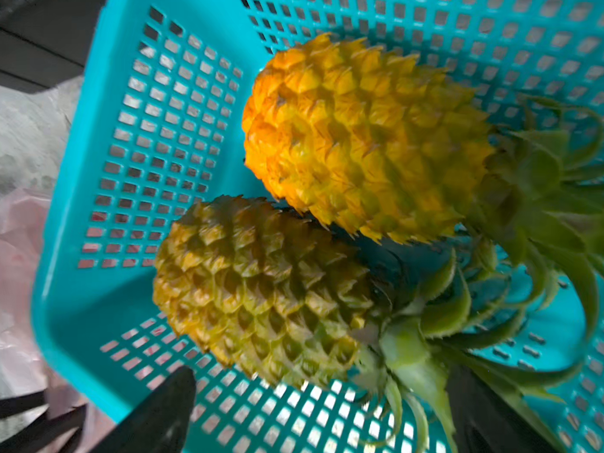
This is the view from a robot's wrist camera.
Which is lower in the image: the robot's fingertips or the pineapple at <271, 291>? The robot's fingertips.
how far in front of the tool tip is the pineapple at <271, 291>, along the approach 5.5 centimeters.
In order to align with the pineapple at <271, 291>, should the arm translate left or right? left
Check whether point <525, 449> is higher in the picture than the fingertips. No.
